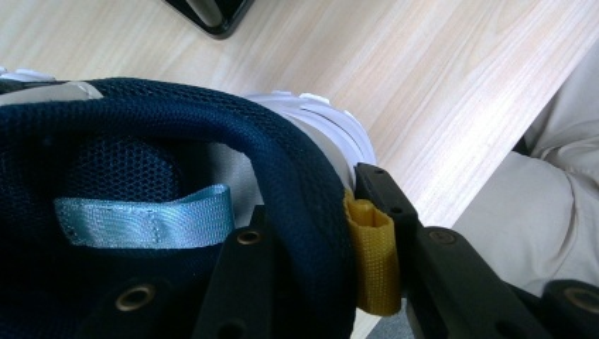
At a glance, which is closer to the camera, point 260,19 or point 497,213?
point 260,19

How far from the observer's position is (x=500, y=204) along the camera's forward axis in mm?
352

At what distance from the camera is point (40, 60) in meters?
0.229

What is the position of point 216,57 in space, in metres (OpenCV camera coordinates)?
(-0.064, -0.087, 0.236)

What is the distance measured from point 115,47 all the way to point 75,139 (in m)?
0.196

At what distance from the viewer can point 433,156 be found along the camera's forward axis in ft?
0.833

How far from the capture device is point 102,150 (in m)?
0.079

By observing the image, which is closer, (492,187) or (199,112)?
(199,112)

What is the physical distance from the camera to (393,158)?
25.3 cm

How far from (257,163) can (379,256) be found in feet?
0.116

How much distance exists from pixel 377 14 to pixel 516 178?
0.272 metres

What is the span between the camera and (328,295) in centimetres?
6.5

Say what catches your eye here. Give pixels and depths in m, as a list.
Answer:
- padded navy collar [212, 127]: 0.071 m
- trouser leg [558, 212]: 0.341 m

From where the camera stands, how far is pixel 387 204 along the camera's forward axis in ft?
0.268

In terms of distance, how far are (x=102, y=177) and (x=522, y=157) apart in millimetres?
472

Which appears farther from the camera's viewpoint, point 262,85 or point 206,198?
point 262,85

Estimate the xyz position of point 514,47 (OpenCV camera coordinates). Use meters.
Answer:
(0.173, -0.098, 0.244)

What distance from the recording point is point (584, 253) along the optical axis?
0.326m
